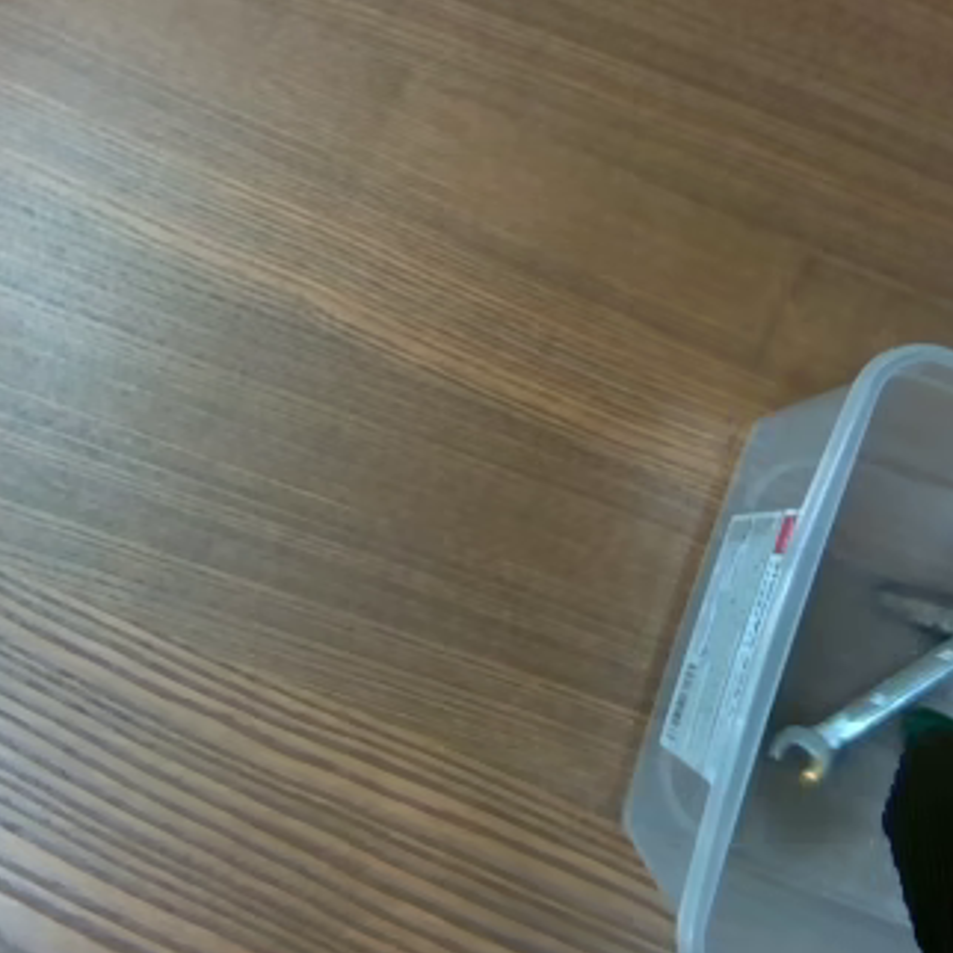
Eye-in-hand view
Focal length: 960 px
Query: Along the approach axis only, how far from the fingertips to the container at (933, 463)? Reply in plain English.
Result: I'd say 0.247 m.
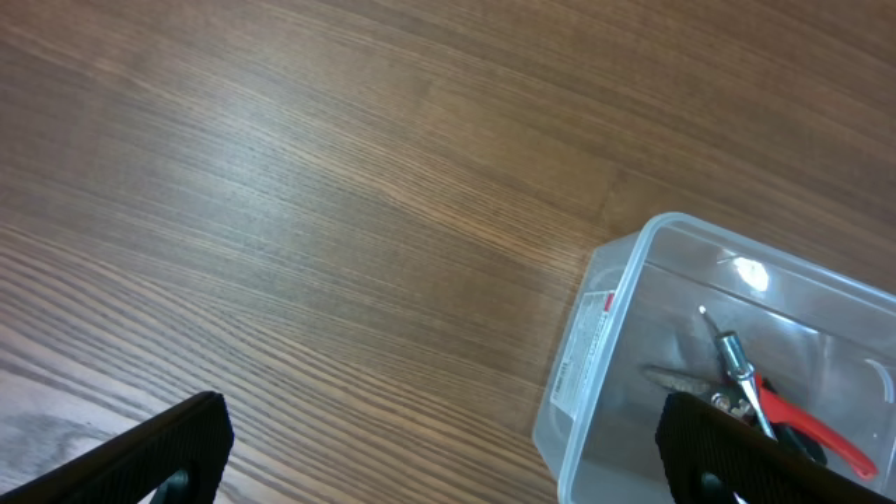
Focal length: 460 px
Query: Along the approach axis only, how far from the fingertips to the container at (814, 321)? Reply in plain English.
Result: I'd say 0.236 m.
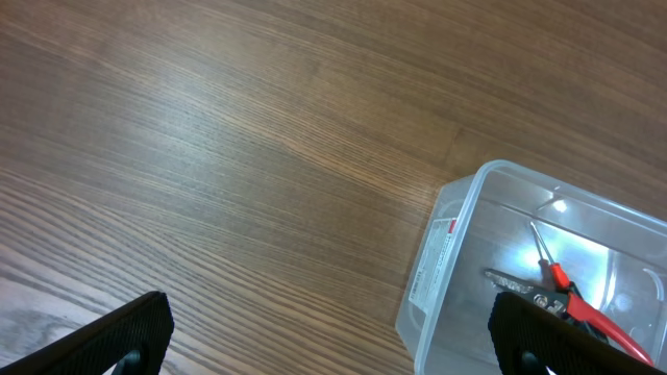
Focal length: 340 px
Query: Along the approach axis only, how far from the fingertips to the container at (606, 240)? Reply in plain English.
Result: I'd say 0.237 m.
